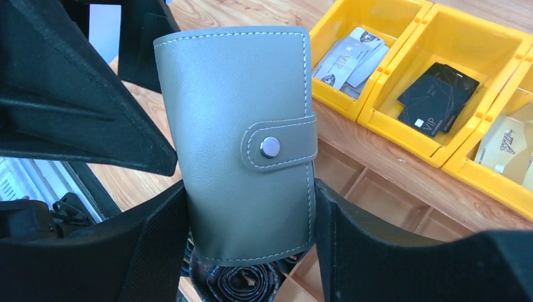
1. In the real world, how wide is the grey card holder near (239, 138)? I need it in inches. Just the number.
2.4
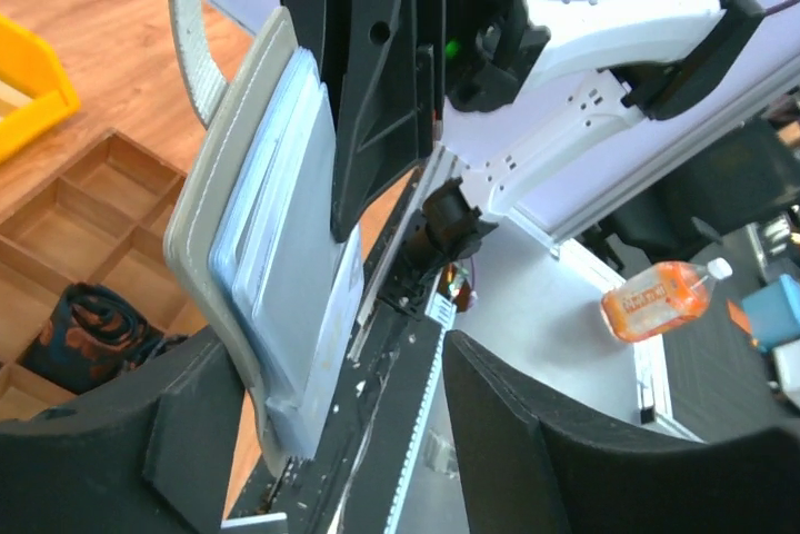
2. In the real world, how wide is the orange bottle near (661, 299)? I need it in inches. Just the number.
4.3
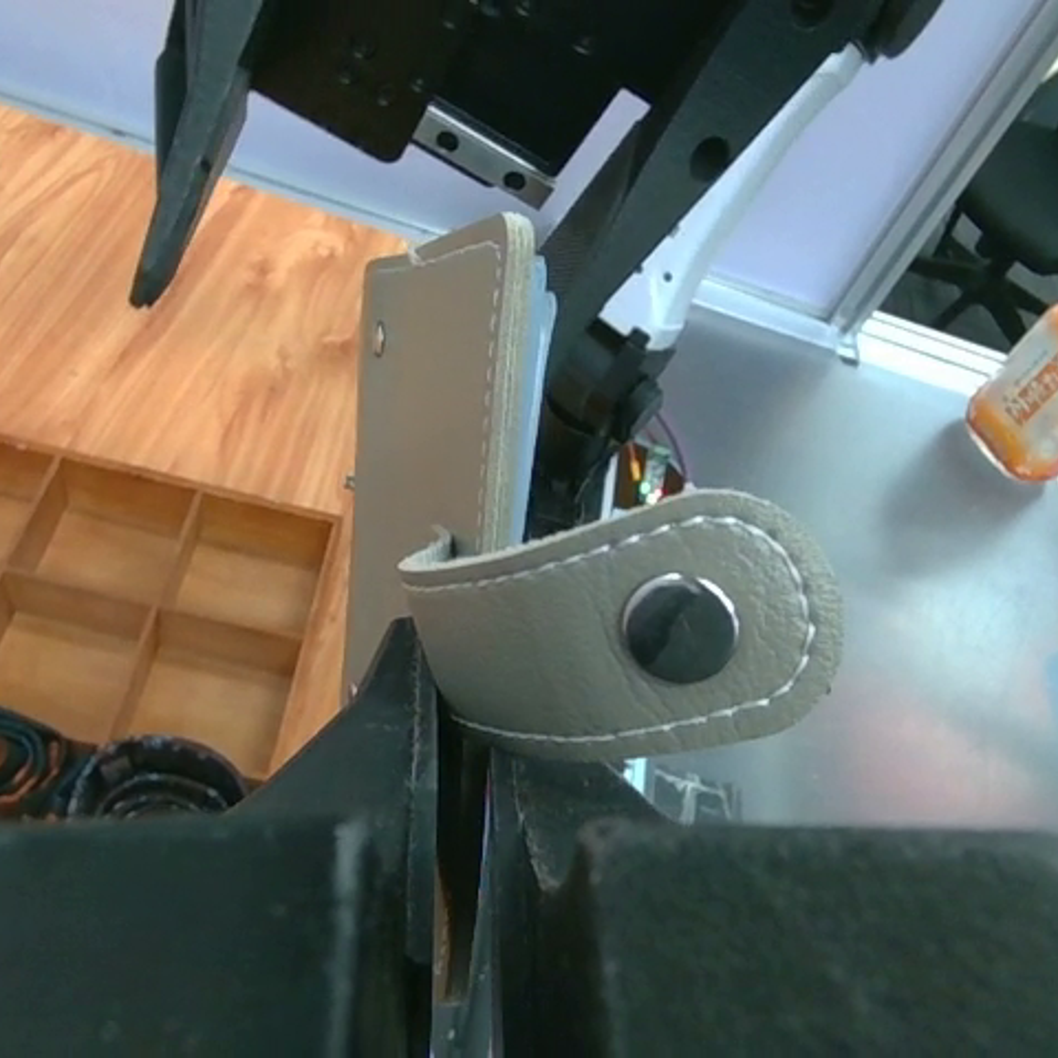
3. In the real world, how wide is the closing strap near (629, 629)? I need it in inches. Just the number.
0.8
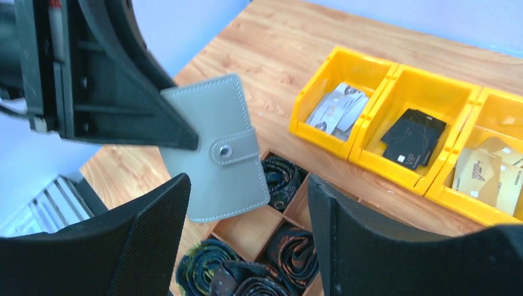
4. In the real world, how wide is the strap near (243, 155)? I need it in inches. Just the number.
0.8
